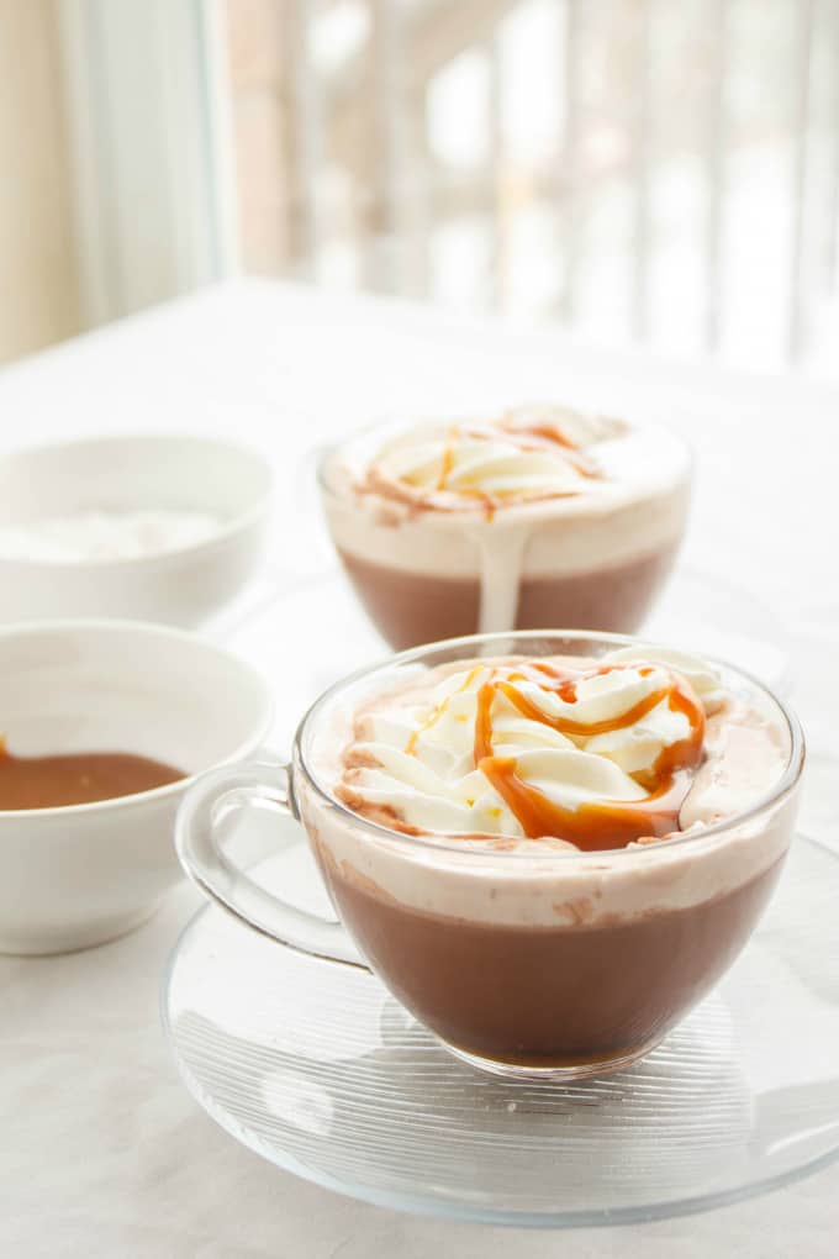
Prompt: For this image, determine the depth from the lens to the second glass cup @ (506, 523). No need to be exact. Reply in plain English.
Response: In camera coordinates, the second glass cup @ (506, 523) has a depth of 0.62 m.

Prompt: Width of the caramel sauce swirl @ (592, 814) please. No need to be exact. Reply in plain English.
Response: From the image, the width of the caramel sauce swirl @ (592, 814) is estimated at 0.04 m.

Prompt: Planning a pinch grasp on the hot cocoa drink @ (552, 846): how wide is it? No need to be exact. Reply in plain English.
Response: A grasp on the hot cocoa drink @ (552, 846) requires a jaw opening of about 0.09 m.

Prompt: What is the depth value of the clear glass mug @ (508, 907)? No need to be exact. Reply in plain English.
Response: The camera is separated from the clear glass mug @ (508, 907) by 0.46 m.

